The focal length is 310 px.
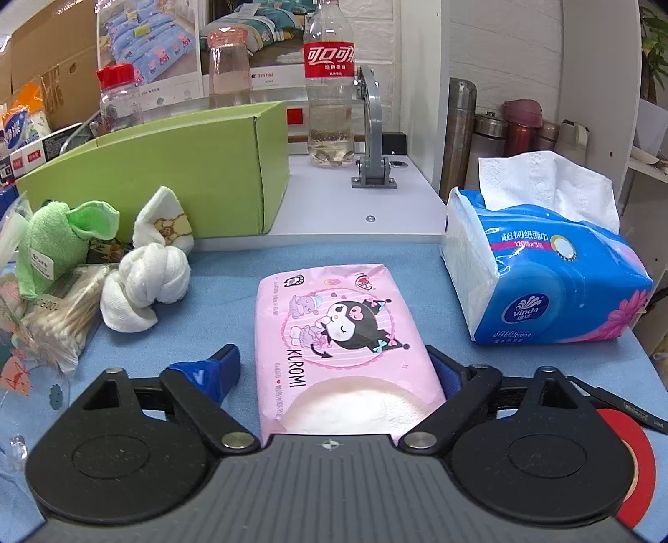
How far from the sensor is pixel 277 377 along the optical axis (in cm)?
11.1

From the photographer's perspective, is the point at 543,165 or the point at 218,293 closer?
the point at 543,165

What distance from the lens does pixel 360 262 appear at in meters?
0.225

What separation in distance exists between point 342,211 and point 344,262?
67mm

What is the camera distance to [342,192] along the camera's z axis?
308 millimetres

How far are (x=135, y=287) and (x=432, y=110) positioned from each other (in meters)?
0.332

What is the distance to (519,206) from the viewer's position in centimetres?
15.3

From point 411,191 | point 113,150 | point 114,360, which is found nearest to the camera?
point 114,360

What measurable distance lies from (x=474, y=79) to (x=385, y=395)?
1.771ft

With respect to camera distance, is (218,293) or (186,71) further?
(186,71)

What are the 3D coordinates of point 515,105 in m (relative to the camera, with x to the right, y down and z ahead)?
(0.319, -0.292, 0.412)

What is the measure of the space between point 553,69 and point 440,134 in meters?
0.389

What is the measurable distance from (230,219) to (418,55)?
0.316 m

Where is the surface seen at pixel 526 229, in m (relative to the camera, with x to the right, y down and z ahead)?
(0.103, -0.023, 0.140)

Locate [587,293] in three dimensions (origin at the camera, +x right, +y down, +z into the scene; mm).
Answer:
(137, 10, 125)

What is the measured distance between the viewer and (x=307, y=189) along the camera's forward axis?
31.9cm

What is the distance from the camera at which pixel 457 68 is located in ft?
1.344

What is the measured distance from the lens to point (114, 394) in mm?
71

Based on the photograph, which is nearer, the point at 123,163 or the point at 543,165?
the point at 543,165

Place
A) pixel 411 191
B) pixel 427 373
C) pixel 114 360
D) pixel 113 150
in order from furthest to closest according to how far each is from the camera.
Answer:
1. pixel 411 191
2. pixel 113 150
3. pixel 114 360
4. pixel 427 373

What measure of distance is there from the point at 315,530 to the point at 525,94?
63.9cm

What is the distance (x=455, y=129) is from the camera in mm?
433

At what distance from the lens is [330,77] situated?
0.308 meters
